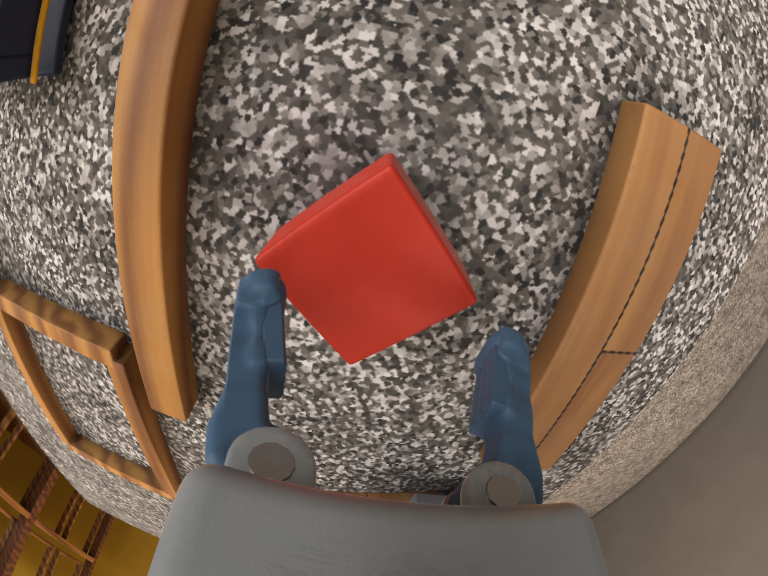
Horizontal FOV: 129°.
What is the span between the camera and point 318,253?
12.6 cm

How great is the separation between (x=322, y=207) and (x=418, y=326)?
62 mm

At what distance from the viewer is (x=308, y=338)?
21.9 centimetres

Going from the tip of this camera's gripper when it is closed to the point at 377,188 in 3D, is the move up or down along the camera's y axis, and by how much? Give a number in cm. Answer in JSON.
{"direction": "up", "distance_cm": 4.7}

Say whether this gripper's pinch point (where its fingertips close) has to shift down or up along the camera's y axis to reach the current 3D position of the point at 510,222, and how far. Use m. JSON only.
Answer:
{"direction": "up", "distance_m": 0.048}

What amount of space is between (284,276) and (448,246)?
67 millimetres

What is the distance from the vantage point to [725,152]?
0.451 ft

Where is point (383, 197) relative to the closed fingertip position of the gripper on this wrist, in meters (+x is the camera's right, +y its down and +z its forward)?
(-0.001, -0.044, -0.007)

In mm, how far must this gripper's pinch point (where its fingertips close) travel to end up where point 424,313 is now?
23

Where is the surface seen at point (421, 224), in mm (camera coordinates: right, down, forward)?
(13, -23, 120)

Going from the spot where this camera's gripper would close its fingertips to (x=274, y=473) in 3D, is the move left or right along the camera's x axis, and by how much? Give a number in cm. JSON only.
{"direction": "left", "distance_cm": 2.2}

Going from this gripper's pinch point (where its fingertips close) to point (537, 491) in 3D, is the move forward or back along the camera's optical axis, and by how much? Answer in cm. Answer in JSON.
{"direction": "back", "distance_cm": 5.6}

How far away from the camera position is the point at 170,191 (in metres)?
0.148

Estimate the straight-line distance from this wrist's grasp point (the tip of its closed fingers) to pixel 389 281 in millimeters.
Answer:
18

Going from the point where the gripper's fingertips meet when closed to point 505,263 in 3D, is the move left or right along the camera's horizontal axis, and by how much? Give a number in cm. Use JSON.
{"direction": "right", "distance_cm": 6.9}

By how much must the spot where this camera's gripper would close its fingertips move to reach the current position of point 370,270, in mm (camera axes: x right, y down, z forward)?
(-6, -19, 7)

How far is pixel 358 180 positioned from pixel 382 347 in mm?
72

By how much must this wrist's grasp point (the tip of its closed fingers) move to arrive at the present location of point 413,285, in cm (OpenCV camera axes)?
(1.0, -1.4, 1.0)

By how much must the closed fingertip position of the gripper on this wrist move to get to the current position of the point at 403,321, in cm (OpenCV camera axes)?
(0.7, 0.1, 1.9)

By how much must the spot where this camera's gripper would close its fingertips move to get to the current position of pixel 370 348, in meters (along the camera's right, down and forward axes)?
(-0.007, 0.014, 0.027)
